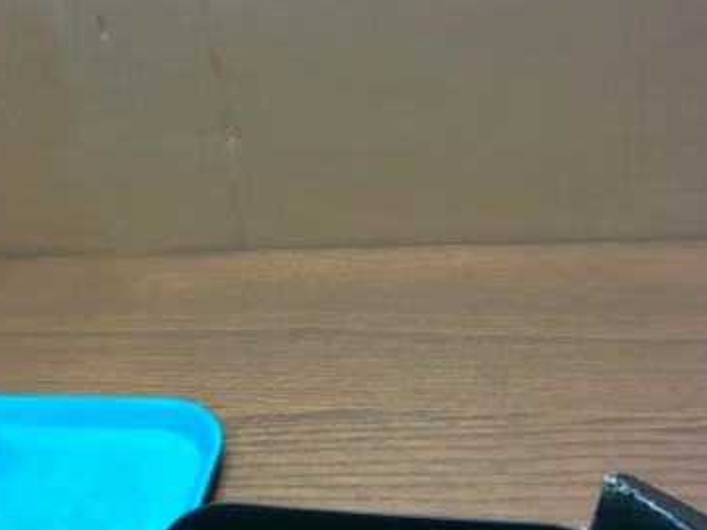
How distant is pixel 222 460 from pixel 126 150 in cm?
36.4

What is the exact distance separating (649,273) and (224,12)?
16.60 inches

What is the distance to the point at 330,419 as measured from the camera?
1.312 feet

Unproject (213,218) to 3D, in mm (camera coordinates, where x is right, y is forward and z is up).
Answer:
(-143, 636, 47)

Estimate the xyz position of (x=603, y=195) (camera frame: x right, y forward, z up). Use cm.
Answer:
(22.0, 59.4, 6.2)

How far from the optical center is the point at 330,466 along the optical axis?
0.361m

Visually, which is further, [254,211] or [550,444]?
[254,211]

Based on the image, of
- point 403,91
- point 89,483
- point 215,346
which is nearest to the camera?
point 89,483

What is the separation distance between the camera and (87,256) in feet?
2.192

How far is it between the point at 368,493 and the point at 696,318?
0.956 feet

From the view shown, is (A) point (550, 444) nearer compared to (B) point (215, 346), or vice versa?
(A) point (550, 444)

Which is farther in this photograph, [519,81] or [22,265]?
[22,265]

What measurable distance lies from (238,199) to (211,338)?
179 millimetres

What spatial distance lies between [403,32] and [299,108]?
0.365 feet

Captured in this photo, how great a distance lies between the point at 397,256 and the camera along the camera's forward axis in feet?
2.031

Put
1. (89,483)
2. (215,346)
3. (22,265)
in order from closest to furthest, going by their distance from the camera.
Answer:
(89,483) < (215,346) < (22,265)

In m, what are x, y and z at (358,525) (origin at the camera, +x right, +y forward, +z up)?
(0.002, 0.276, -0.113)

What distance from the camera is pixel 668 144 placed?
56.9cm

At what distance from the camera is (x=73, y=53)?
57.2cm

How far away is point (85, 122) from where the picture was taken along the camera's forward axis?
1.973 feet

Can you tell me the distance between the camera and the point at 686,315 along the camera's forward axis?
49.4 centimetres

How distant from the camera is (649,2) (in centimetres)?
52.2

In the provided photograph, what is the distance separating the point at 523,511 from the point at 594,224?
34.8 cm
